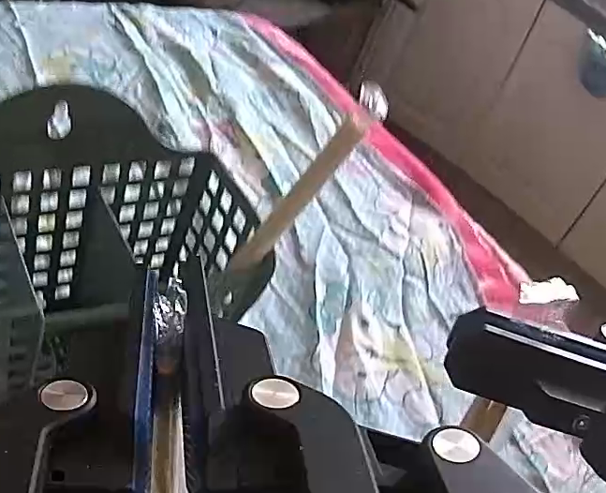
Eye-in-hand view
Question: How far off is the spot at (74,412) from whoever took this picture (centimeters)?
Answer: 7.4 cm

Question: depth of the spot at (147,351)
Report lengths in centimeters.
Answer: 9.1 cm

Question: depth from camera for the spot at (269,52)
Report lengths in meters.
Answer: 0.675 m

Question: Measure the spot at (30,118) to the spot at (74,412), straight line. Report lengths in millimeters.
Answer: 185 mm

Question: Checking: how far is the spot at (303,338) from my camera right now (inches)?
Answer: 15.4 in

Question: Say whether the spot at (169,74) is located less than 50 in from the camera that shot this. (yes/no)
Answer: Yes

